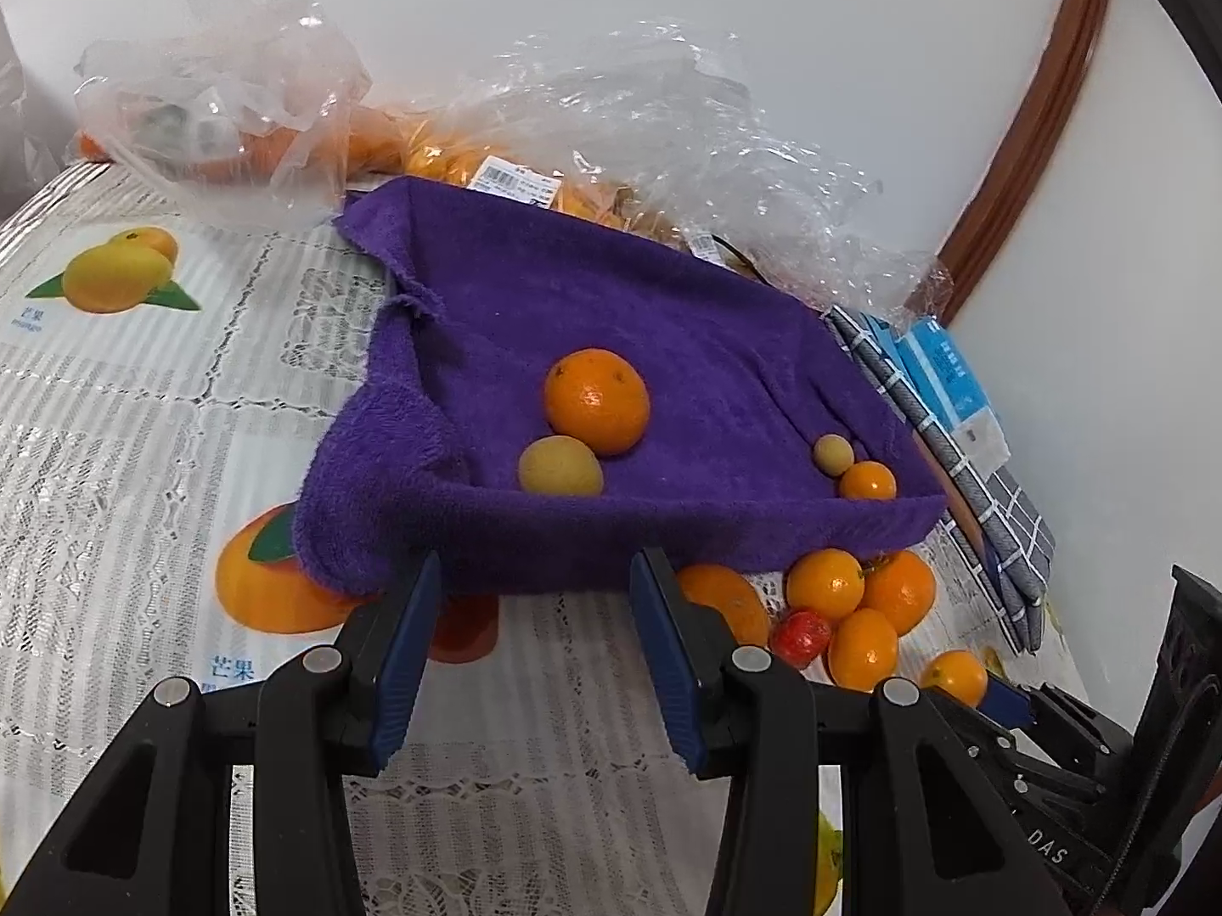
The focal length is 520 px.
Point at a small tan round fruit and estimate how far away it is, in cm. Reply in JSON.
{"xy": [555, 464], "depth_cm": 16.3}
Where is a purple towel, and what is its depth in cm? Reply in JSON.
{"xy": [504, 288], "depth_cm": 26.9}
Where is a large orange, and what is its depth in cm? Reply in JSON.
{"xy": [900, 582], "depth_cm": 18.1}
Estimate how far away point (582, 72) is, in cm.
36.3
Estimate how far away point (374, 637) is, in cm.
8.3
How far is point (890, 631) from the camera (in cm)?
16.5
